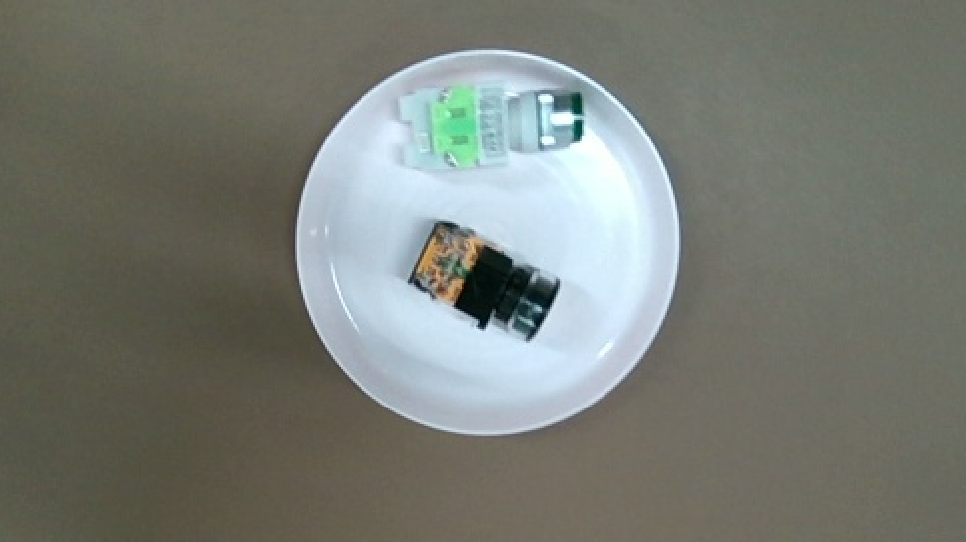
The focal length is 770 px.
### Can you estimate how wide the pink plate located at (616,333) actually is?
7.3in

